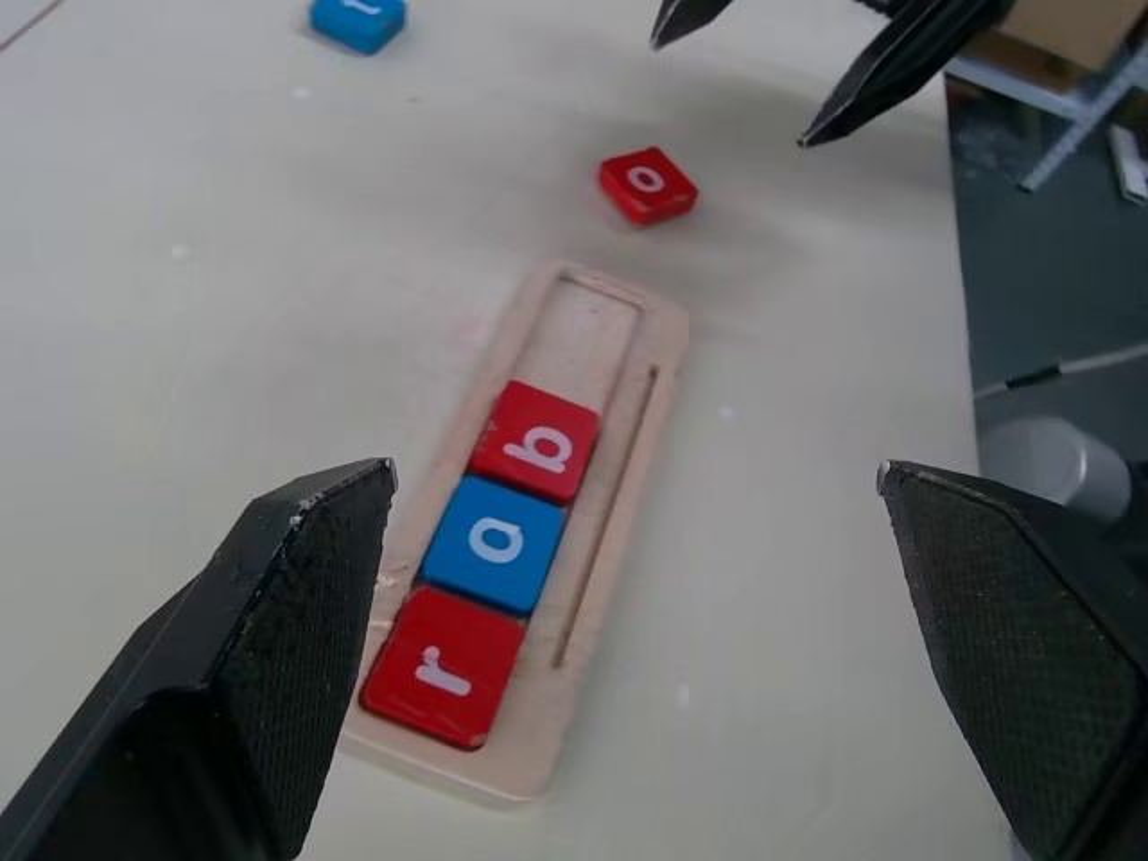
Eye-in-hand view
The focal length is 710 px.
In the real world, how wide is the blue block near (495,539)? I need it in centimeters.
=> 3.1
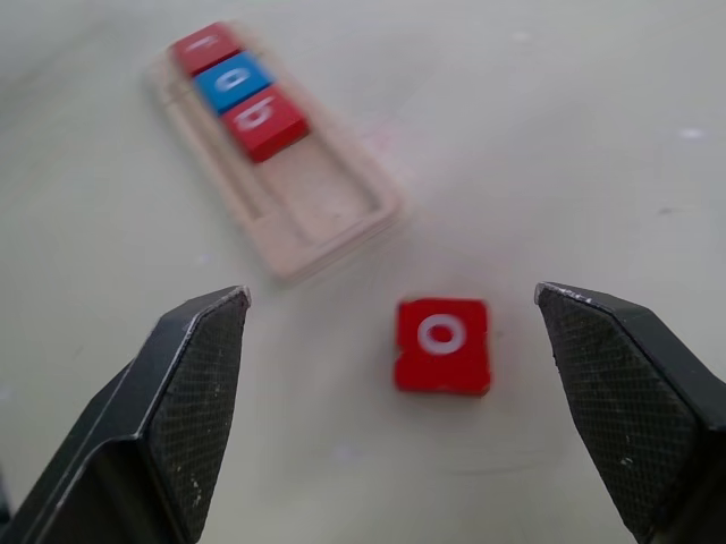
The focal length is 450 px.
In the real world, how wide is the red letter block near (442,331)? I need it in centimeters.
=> 2.8
